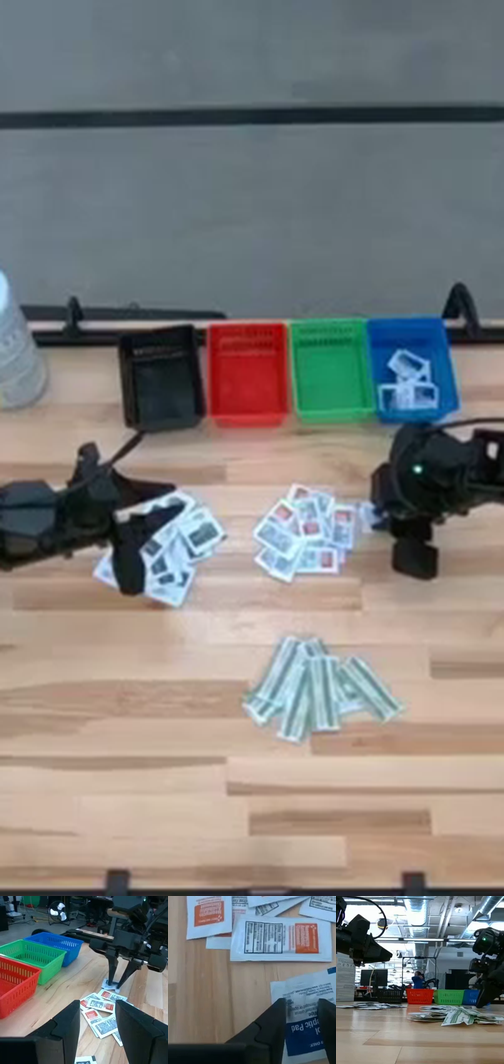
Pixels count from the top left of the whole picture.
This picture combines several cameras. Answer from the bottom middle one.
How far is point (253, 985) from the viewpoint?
0.091 meters

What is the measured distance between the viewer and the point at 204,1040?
0.092 meters

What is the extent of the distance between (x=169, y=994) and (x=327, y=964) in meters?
0.080

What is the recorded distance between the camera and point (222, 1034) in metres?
0.091

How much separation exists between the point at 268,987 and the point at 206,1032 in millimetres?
36

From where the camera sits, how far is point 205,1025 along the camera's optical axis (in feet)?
0.307

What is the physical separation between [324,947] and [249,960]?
1.48 inches

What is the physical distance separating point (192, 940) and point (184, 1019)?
0.040 metres

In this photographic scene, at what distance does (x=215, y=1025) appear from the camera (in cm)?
9.3

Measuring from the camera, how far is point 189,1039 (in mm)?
94

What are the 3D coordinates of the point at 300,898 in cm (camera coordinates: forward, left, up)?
(9.0, -2.5, 4.2)

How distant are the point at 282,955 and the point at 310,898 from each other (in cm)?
3.4

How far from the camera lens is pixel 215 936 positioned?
0.321 ft

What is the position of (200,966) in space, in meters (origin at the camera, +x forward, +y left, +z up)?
(0.098, 0.025, 0.007)

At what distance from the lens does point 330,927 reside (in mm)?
86

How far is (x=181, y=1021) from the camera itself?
0.315 ft

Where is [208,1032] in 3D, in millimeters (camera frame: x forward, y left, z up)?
(93, 20, -25)
